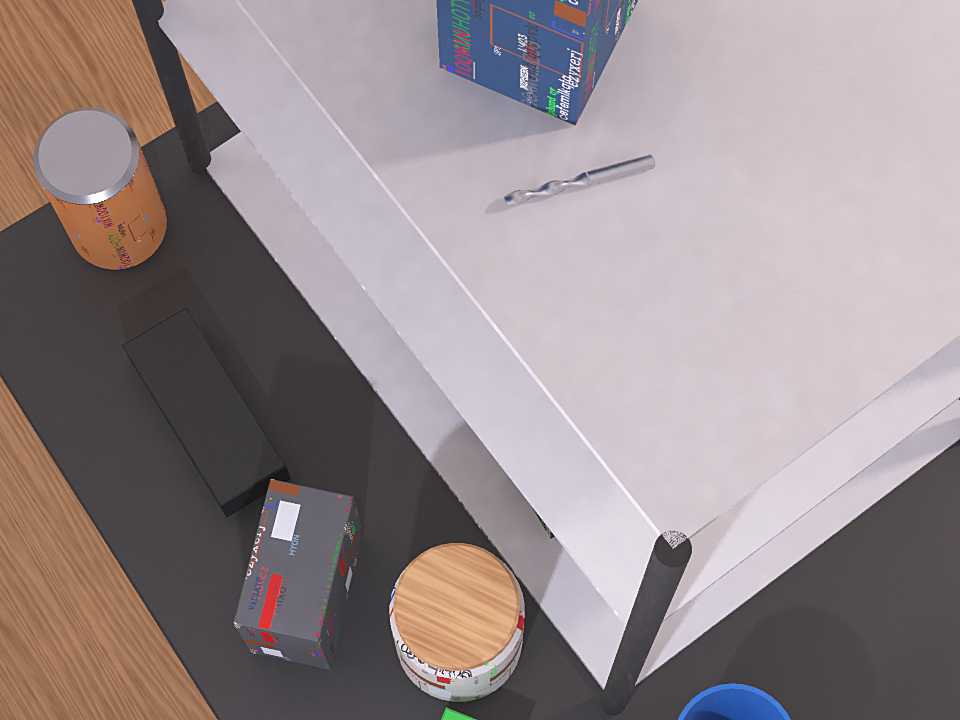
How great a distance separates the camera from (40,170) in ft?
4.095

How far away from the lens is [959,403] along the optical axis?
51.92 inches

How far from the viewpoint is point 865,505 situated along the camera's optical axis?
1.297 meters

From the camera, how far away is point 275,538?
119.6 cm

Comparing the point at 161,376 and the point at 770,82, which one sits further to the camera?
the point at 161,376

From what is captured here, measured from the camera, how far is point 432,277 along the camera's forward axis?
3.679 ft

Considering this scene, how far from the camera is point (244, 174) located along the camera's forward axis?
137.2 cm

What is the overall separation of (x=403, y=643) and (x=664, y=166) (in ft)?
1.280

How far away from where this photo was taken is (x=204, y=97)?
2.408 metres

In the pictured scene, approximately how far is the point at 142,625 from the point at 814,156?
144.9 cm

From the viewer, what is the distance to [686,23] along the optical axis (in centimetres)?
93.4

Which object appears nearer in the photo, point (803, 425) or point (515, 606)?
point (803, 425)

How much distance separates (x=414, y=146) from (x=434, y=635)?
356 mm

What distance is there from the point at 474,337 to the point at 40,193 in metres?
1.373

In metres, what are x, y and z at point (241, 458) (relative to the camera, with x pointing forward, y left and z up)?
(1.281, 0.152, -0.063)

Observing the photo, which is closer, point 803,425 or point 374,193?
point 803,425

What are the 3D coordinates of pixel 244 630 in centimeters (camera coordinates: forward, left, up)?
(119.7, 14.0, -16.1)
